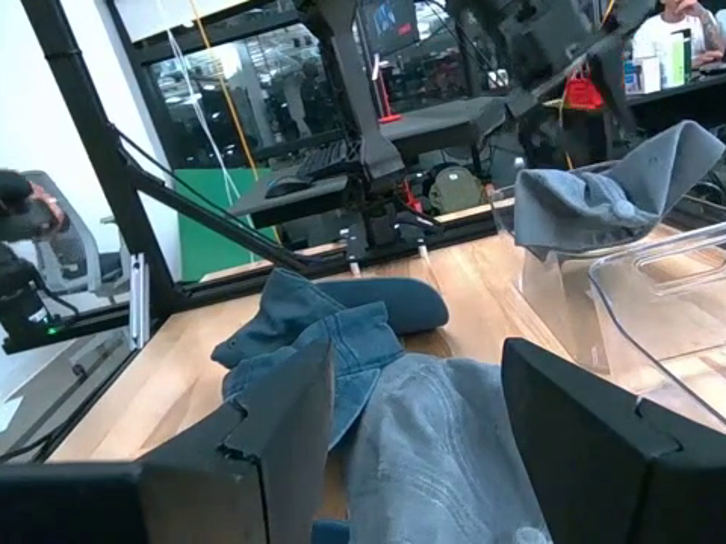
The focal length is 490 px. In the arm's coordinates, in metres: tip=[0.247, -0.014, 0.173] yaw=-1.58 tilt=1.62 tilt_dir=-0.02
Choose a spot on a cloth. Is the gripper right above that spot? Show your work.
Cloth: pixel (439, 490)
Going straight down, the gripper lands: below the image
Error right in the image ≈ -0.014 m
Error up in the image ≈ 0.110 m
Image right, in the arm's axes = (cos(yaw), sin(yaw)) = (cos(-1.58), sin(-1.58)) = (-0.009, -1.000)
Image up, in the arm's axes = (-sin(yaw), cos(yaw)) = (1.000, -0.009)
Move = error right * image right + error up * image up = -0.014 * (-0.009, -1.000) + 0.110 * (1.000, -0.009) = (0.110, 0.013) m
Target = tip + move = (0.247, -0.014) + (0.110, 0.013) = (0.357, -0.001) m
Distance to move = sqrt(0.110^2 + 0.013^2) = 0.111 m
Lined up (within 0.02 m)? 0.111 >= 0.02, so no
